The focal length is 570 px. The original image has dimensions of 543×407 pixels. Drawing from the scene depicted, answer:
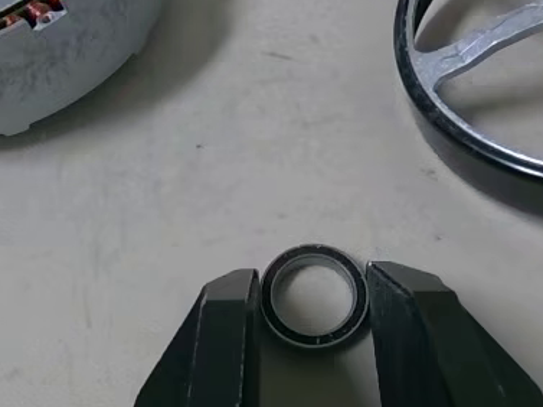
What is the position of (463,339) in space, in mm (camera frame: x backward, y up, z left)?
(-73, -18, -25)

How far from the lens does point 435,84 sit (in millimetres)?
113

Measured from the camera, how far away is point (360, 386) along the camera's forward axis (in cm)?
9.9

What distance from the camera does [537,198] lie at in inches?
4.08

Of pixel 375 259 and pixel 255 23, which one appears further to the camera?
pixel 255 23

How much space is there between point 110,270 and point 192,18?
0.07m

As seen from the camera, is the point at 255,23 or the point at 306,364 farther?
the point at 255,23

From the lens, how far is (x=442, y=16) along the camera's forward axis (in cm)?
14.0

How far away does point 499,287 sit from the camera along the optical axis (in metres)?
0.10

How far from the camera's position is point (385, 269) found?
3.78 inches

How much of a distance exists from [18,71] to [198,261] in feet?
0.18

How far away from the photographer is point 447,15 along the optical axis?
5.50 inches

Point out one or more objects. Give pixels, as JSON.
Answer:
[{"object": "tiny thin ring", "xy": [314, 299]}]

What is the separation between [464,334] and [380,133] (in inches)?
2.39

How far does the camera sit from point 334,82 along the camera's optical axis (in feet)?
0.44

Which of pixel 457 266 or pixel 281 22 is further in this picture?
pixel 281 22

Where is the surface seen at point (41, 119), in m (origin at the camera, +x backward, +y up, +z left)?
(-0.127, 0.019, 0.053)
